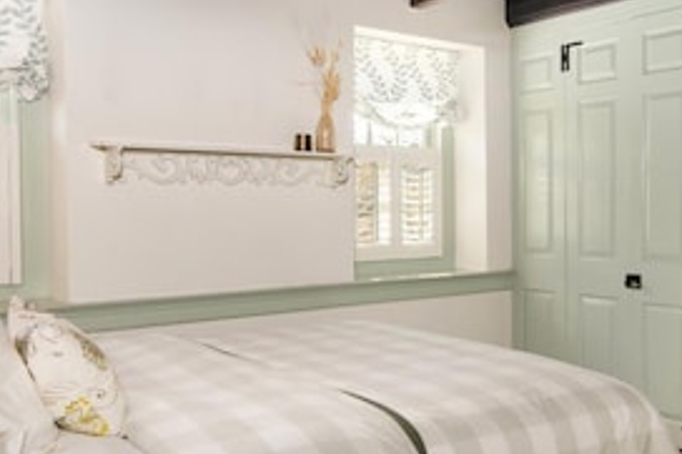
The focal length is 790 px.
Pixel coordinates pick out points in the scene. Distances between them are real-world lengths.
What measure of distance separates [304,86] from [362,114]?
1.56ft

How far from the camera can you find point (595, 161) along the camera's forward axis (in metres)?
4.26

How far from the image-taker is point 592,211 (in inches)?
168

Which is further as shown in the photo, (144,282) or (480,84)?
(480,84)

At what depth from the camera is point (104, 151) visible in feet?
11.5

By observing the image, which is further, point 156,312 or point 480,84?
point 480,84

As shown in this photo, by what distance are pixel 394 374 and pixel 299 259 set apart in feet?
6.02

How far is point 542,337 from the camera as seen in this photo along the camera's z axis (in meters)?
4.62

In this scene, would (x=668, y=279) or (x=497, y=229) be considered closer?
(x=668, y=279)

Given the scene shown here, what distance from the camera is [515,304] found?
480cm

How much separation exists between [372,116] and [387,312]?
42.6 inches

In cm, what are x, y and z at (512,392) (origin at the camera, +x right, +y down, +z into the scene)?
(45, 43, 200)

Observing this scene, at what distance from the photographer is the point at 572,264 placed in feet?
14.5

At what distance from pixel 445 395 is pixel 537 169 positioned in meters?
2.90

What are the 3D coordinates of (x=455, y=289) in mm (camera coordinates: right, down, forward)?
(674, 366, 4542)

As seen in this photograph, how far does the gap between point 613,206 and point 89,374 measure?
121 inches

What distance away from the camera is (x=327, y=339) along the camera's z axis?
2894mm

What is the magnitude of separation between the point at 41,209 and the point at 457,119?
238cm

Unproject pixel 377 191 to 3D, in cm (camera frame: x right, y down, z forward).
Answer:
(23, -19, 454)

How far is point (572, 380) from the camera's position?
211 centimetres

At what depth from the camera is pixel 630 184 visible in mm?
4061
